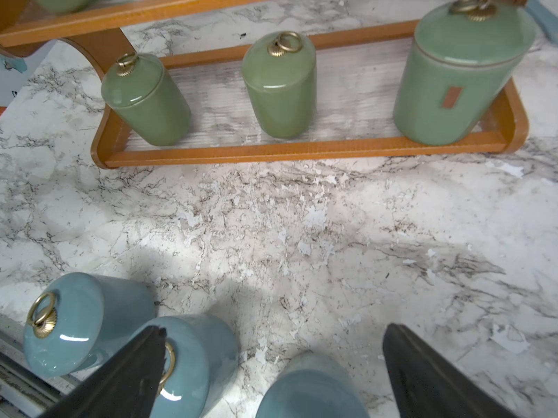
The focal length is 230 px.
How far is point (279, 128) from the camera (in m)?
0.264
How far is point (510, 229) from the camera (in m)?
0.223
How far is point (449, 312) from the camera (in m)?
0.209
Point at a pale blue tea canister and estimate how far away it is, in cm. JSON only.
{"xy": [89, 311], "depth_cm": 18.8}
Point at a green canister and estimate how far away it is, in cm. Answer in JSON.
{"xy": [474, 37], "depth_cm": 17.0}
